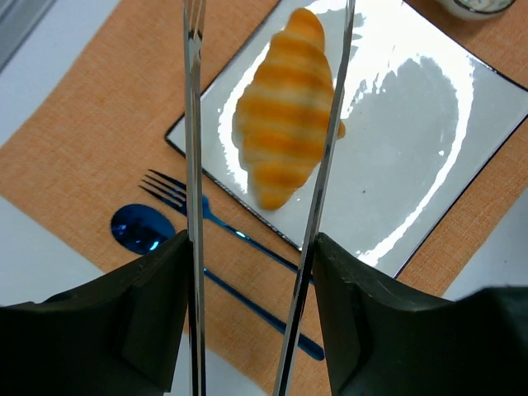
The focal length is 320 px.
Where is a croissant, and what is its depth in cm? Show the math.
Location: (284, 107)
Edges: (236, 101), (329, 117)
Apparent size = √((329 - 236)² + (117 - 101)²) = 94 px
True size ≈ 6.9 cm
Distance = focal length × true size / apparent size = 320 × 6.9 / 94 = 23.5 cm
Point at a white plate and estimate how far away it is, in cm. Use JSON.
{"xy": [428, 124], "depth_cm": 26.8}
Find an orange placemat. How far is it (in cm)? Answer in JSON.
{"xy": [91, 124], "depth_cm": 26.9}
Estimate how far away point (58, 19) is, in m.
0.272
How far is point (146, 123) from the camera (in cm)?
27.1
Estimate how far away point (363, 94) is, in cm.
27.3
